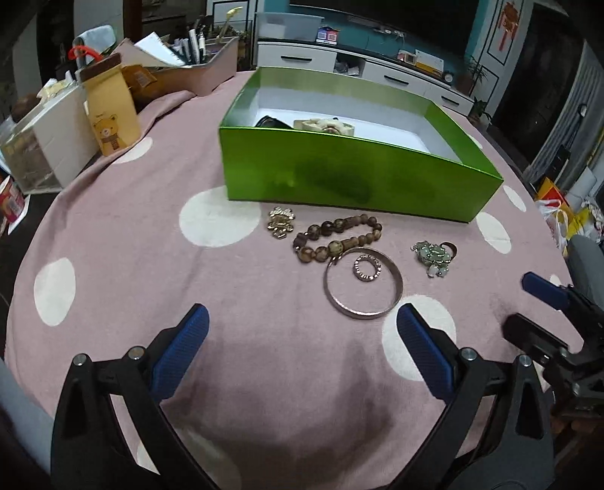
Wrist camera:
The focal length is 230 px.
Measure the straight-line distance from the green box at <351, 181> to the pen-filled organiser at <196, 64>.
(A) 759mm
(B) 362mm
B

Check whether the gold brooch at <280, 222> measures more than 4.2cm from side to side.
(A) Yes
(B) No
B

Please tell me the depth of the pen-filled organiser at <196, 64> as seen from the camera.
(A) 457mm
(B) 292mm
B

